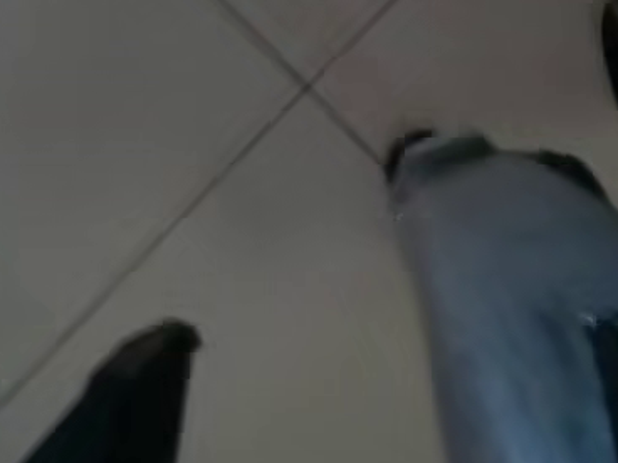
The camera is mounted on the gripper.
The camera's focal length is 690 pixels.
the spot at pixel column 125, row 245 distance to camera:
61.9 cm
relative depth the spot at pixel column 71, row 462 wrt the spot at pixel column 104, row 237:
-54.2 cm
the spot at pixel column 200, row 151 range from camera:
59.9 cm
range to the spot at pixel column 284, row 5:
57.3 cm
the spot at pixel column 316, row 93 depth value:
58.9 cm
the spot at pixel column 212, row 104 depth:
59.1 cm
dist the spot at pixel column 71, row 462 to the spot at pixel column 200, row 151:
53.6 cm
